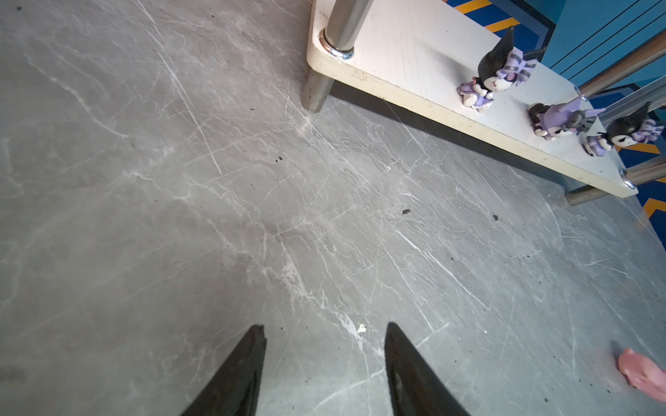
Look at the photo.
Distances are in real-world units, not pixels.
### How much is the distance from the point at (62, 335) to the point at (422, 91)?
Roughly 0.292 m in a straight line.

### Need to know if the point at (133, 45) is further from the camera than the point at (317, 363).
yes

### Report the depth value at the point at (301, 341).
The point at (301, 341) sits about 0.162 m away.

### which of the point at (388, 27) and the point at (62, 335) does the camera see from farther away
The point at (388, 27), I'd say.

